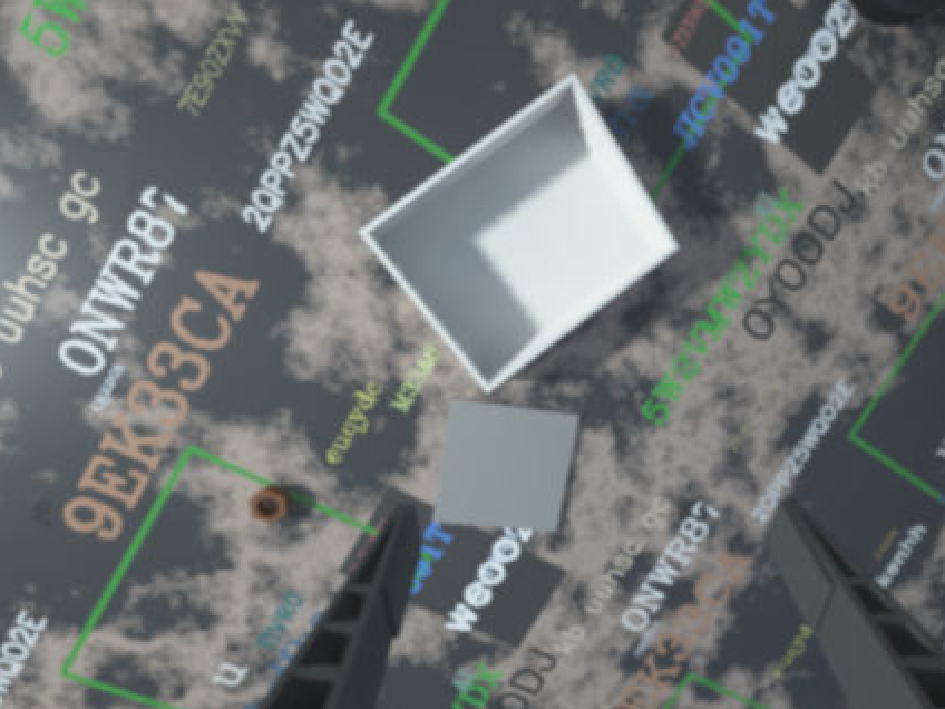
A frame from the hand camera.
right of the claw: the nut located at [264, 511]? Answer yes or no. no
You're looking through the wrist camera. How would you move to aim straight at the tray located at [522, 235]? Correction is 26 millimeters to the left and 28 millimeters up.
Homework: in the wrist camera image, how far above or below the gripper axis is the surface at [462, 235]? Go 29 millimeters up.
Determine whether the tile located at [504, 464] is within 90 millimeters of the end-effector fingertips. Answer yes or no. no
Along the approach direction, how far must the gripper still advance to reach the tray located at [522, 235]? I'd say 213 millimeters.
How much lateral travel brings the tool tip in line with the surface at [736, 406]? Just about 123 millimeters to the right.
